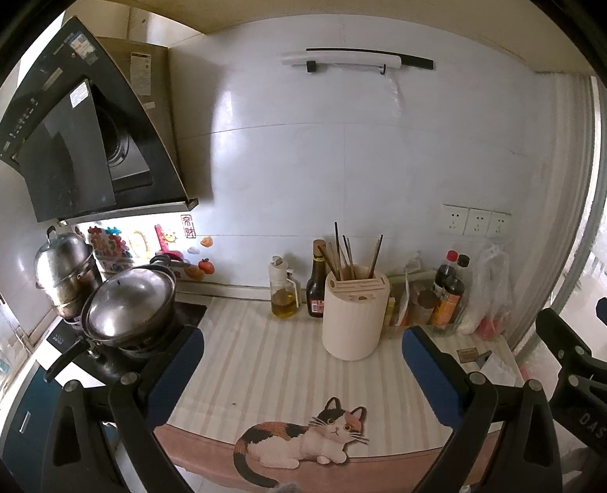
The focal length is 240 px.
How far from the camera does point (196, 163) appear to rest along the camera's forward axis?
1.876 feet

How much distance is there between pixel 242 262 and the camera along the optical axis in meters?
0.720

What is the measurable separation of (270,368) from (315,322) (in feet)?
0.647

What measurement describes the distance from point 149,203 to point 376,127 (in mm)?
601

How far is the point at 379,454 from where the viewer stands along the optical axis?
1.091ft

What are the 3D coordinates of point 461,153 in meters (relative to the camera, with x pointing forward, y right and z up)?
(0.483, 0.398, 0.239)

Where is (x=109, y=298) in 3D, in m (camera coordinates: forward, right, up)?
(0.501, -0.541, -0.140)

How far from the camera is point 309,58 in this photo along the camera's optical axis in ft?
1.302

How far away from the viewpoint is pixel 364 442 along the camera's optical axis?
0.362 metres

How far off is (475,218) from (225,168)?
698 millimetres

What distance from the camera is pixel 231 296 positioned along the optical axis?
0.778 m

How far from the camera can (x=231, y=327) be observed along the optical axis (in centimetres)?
66.5

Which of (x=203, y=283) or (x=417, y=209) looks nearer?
(x=417, y=209)

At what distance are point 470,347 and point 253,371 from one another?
620 millimetres

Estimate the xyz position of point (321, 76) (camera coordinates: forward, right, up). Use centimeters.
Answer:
(44.3, 4.0, 38.1)

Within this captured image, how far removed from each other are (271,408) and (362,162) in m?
0.605

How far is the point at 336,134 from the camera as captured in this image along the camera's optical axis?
510 millimetres

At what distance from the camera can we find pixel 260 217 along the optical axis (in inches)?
25.10

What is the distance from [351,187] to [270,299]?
38.6 cm

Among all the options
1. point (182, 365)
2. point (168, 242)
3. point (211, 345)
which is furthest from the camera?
point (168, 242)

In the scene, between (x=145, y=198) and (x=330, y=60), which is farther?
(x=145, y=198)

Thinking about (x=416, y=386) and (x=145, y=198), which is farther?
(x=145, y=198)

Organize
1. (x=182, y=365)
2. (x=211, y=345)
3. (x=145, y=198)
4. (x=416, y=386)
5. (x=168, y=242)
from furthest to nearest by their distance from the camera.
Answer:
1. (x=168, y=242)
2. (x=211, y=345)
3. (x=145, y=198)
4. (x=416, y=386)
5. (x=182, y=365)
